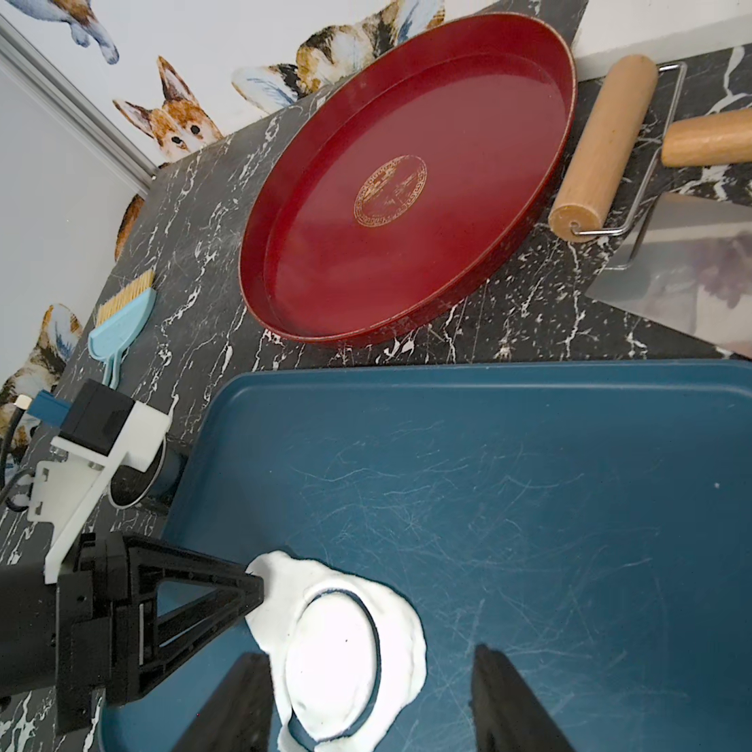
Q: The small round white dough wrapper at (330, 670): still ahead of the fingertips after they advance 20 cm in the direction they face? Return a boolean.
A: False
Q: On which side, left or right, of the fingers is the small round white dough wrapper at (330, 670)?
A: Left.
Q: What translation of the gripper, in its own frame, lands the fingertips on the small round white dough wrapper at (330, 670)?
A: Left 2.3 cm, down 13.6 cm, forward 9.9 cm.
